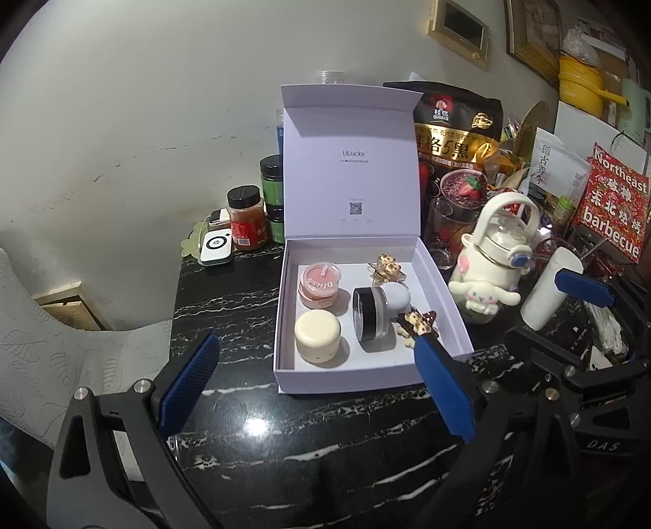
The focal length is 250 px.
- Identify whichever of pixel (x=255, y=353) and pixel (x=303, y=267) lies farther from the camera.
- pixel (x=303, y=267)
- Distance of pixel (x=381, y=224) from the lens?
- 39.0 centimetres
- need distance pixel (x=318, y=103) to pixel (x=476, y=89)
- 53.7 centimetres
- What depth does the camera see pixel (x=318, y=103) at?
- 35.2 centimetres
